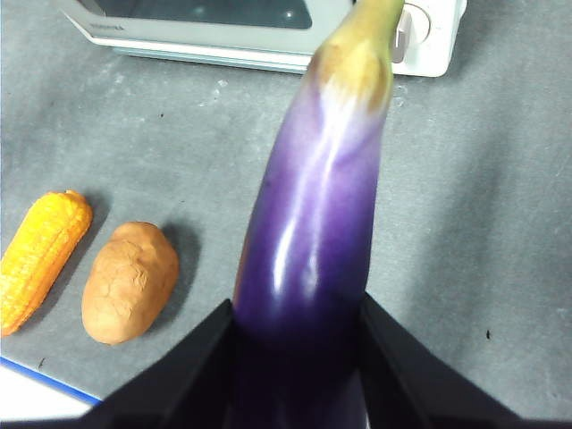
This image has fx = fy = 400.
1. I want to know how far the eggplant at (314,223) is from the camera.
9.4 centimeters.
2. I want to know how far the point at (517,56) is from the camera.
33.7 centimeters.
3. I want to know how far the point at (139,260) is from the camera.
29.6 centimeters.
